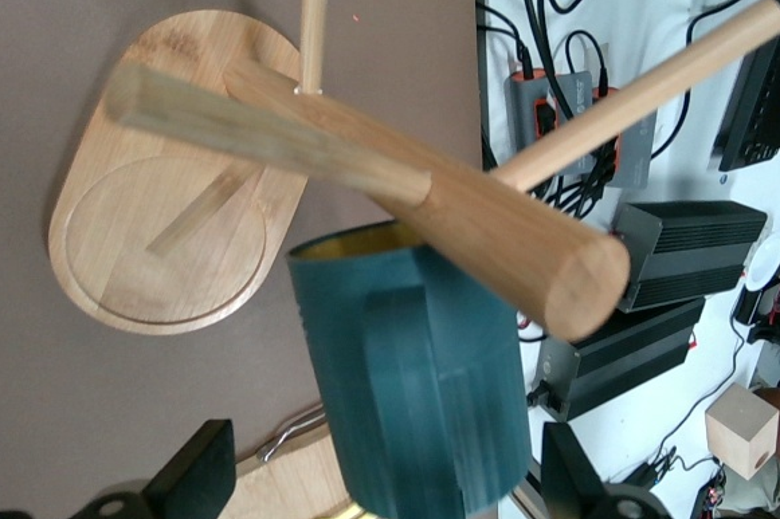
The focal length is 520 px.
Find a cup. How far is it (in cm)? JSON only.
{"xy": [414, 350], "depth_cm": 14.0}
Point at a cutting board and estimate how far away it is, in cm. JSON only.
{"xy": [167, 228], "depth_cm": 32.9}
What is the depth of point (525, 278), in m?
0.11
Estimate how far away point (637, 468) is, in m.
1.01
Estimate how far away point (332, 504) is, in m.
0.53
